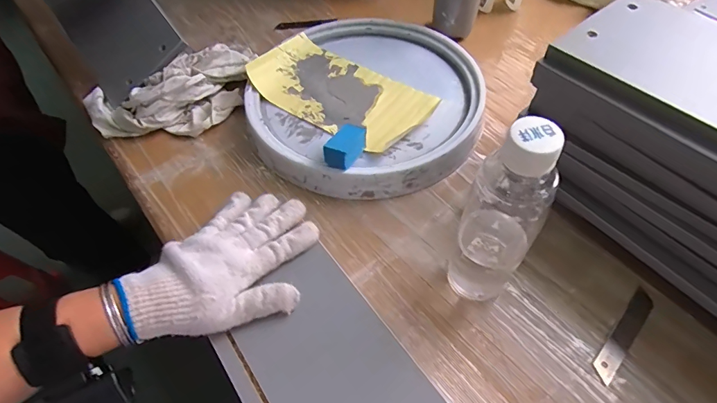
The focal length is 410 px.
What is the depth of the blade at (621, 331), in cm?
35.6
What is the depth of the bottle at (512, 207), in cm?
31.4
